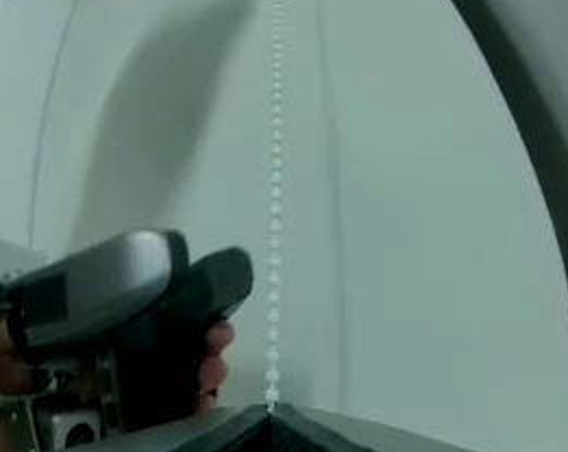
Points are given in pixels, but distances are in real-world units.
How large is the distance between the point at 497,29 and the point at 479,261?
185 millimetres

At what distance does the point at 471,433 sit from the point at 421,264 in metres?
0.120

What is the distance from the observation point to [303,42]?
0.290m

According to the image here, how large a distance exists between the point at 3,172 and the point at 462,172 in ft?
2.408

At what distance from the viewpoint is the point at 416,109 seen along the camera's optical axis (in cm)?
23.2

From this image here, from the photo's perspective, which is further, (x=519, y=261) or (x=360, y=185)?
(x=360, y=185)

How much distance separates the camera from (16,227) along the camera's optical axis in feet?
1.714

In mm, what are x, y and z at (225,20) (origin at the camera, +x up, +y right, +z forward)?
(239, -66, 347)

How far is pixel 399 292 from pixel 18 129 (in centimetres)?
76.1

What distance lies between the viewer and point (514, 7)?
18.7cm

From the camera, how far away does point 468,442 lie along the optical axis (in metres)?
0.177

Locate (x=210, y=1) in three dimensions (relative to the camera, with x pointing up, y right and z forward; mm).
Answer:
(289, -91, 372)

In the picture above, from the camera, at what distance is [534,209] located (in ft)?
0.620

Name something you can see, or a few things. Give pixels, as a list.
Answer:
- chain (275, 268)

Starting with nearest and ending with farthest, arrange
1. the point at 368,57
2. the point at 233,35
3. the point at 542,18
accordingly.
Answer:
the point at 542,18
the point at 368,57
the point at 233,35

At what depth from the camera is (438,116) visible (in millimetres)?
224

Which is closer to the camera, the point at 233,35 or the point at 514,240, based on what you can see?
the point at 514,240

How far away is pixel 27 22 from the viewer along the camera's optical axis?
0.602 metres
